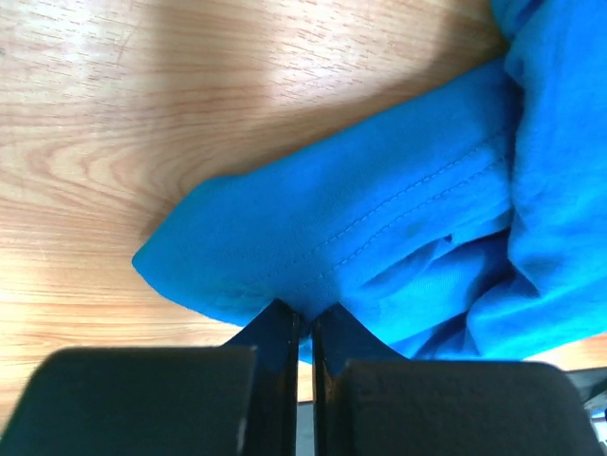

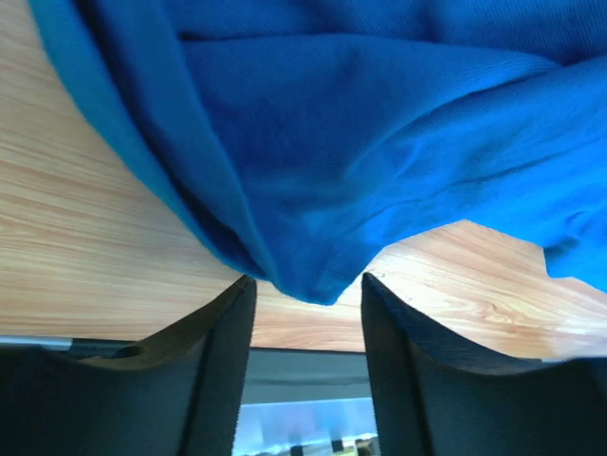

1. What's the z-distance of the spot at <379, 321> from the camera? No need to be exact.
108 millimeters
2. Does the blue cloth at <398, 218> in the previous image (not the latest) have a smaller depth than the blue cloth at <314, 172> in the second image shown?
no
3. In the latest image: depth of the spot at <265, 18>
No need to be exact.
65 millimeters
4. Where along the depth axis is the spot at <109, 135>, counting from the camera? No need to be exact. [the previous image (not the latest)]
96 millimeters
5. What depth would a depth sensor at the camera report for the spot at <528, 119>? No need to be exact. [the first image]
92 millimeters
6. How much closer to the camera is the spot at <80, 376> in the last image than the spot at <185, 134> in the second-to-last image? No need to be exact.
60 millimeters
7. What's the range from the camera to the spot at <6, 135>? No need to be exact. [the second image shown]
79 millimeters
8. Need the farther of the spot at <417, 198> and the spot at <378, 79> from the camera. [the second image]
the spot at <417, 198>
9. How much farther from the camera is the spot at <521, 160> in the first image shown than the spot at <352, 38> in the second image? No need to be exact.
31 millimeters
